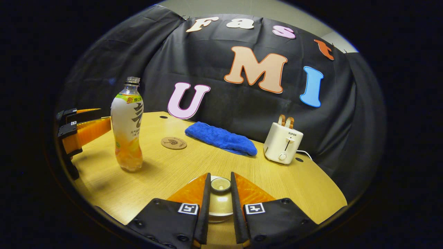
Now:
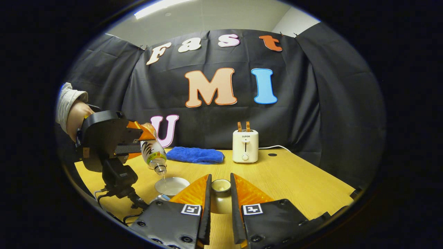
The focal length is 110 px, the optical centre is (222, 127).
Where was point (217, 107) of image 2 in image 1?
[259, 90]
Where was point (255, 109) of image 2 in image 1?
[297, 107]
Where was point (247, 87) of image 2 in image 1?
[296, 81]
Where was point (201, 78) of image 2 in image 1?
[250, 56]
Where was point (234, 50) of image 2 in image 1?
[289, 42]
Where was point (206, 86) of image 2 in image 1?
[254, 66]
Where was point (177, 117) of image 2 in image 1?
[208, 88]
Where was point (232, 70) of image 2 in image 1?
[285, 59]
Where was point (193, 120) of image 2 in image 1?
[226, 97]
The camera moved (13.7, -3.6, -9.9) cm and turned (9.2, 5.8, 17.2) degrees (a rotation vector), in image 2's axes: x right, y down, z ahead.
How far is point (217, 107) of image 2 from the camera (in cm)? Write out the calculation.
Match in image 1: (259, 90)
Lens distortion: too large to triangulate
Depth by eye ≈ 81.3 cm
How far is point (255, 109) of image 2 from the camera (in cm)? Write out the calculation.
Match in image 1: (297, 107)
Lens distortion: too large to triangulate
Depth by eye ≈ 75.6 cm
